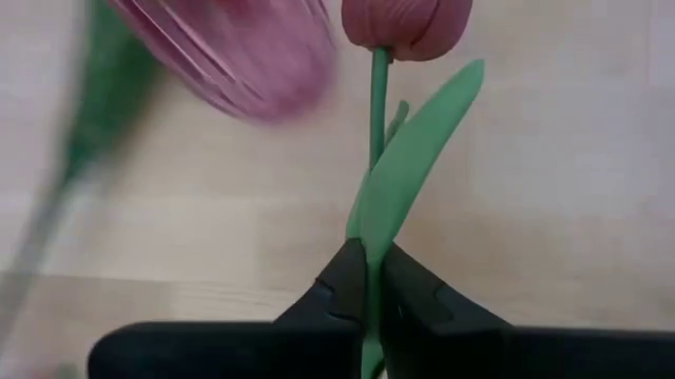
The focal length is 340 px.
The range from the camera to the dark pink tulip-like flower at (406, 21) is 9.4 cm.
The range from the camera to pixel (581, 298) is 15.0 cm.
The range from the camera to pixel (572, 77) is 14.9 cm.
